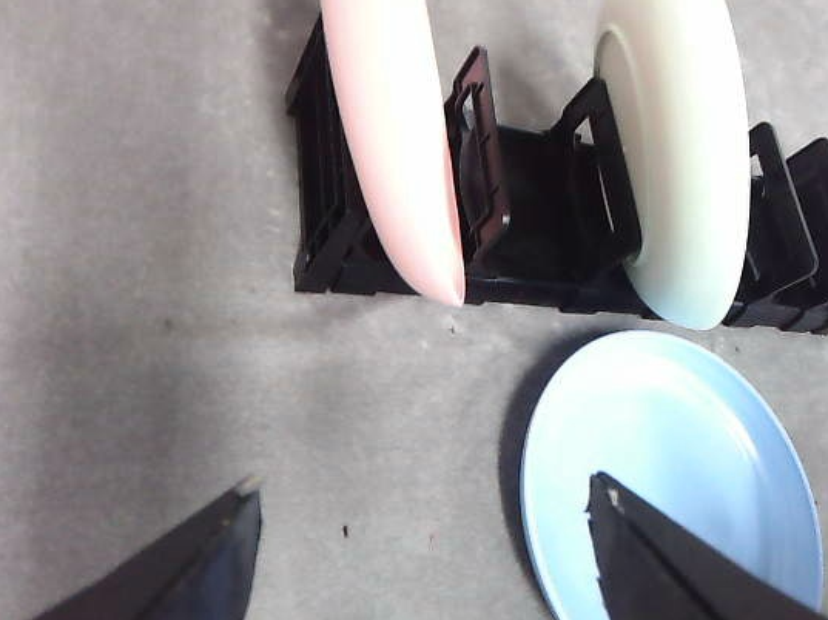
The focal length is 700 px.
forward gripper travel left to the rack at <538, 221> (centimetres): 31.3
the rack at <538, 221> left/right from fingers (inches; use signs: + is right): 2.6
